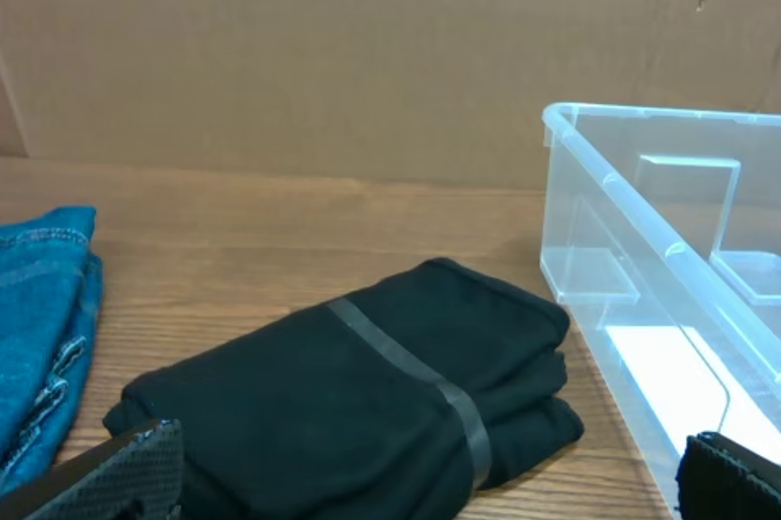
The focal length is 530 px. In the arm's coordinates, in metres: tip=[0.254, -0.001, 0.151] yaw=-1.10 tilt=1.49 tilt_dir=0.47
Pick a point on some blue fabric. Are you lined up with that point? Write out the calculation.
Blue fabric: pixel (7, 277)
Going straight down, the gripper lands: below the picture
Offset right in the picture ≈ -0.257 m
Offset up in the picture ≈ 0.209 m
Picture right, in the arm's axes = (cos(yaw), sin(yaw)) = (cos(-1.10), sin(-1.10)) = (0.454, -0.891)
Picture up, in the arm's axes = (-sin(yaw), cos(yaw)) = (0.891, 0.454)
Move = offset right × picture right + offset up × picture up = -0.257 × (0.454, -0.891) + 0.209 × (0.891, 0.454) = (0.070, 0.324) m
New position = tip + move = (0.254, -0.001) + (0.070, 0.324) = (0.324, 0.323) m
Distance to move = √(0.070² + 0.324²) = 0.331 m
Lined up (within 0.02 m)? 0.331 ≥ 0.02, so no
